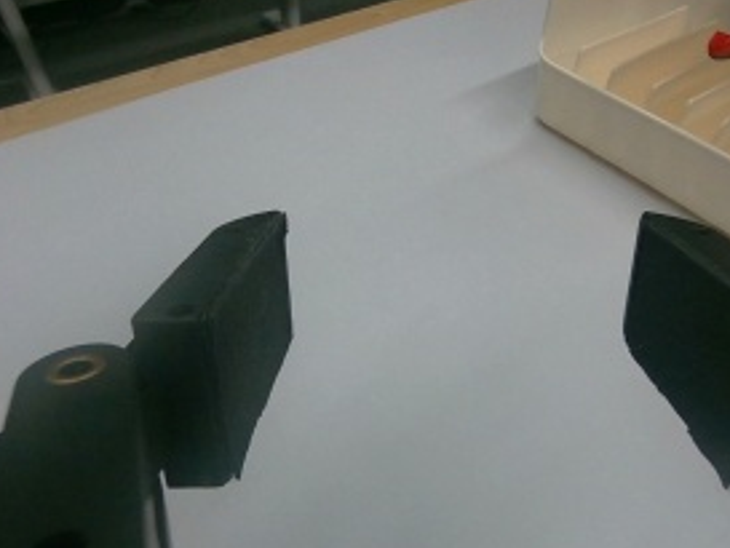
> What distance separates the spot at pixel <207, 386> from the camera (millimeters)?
77 mm.
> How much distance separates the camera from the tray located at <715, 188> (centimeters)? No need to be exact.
31 cm.
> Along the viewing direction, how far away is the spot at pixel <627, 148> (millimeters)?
345 mm.
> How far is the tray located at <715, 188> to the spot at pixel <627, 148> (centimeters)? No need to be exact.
6 cm.
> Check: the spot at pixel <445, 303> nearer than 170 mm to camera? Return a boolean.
False
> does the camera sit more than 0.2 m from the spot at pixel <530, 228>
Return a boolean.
True
